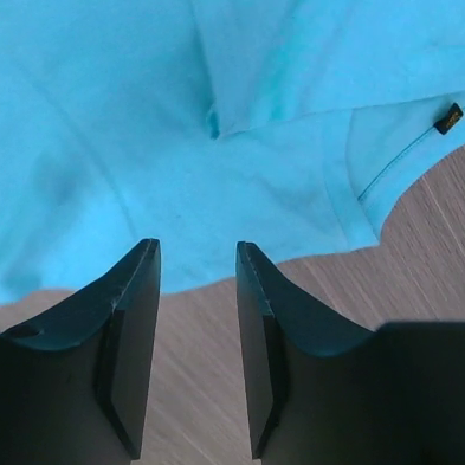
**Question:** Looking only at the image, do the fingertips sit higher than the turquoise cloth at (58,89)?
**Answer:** No.

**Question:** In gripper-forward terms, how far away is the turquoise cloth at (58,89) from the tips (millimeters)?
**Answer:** 105 mm.

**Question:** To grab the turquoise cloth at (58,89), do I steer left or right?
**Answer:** Left.

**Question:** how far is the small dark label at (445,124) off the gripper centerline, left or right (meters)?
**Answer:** 0.146 m right.

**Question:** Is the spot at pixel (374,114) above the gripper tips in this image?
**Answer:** Yes.

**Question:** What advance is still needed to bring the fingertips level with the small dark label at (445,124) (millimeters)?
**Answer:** 126 mm.

